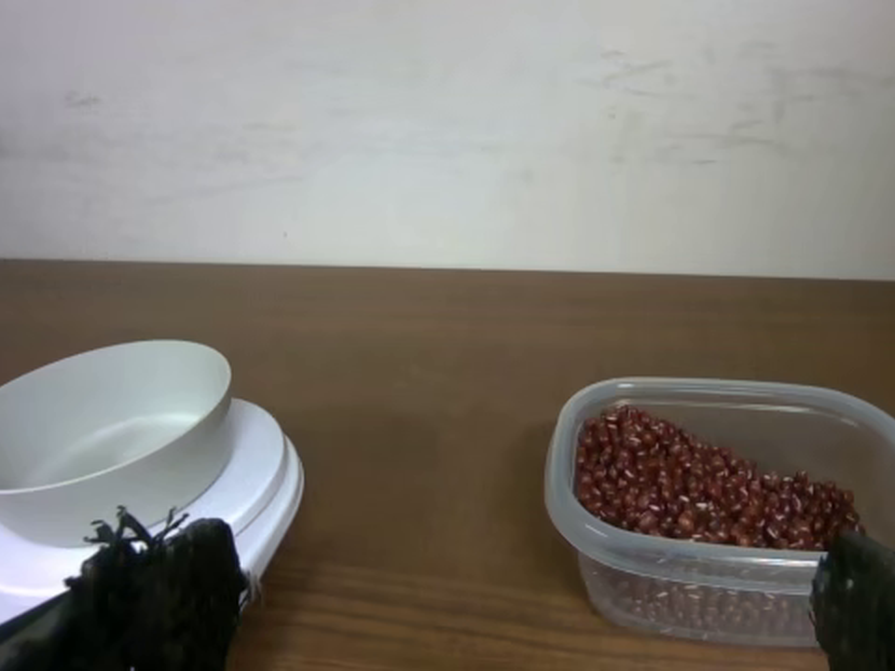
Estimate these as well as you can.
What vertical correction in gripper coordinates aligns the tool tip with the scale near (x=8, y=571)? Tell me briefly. Move 5.3 inches down.
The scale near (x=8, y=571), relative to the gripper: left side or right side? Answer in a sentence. To line up with the scale near (x=8, y=571), the gripper must shift left.
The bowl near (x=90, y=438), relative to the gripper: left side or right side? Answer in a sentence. To line up with the bowl near (x=90, y=438), the gripper must shift left.
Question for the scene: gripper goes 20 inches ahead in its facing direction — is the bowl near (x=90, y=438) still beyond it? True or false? False.
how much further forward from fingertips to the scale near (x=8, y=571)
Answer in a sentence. Along the tool axis, the scale near (x=8, y=571) sits beyond the tool tip by 4.9 inches.
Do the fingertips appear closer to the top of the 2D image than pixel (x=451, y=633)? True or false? True.
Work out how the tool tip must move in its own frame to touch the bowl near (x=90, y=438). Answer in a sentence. The gripper should go 9.7 inches left, 4.6 inches down and 7.9 inches forward.
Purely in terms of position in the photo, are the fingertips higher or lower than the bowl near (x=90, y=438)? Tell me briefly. The fingertips are lower in the photo.
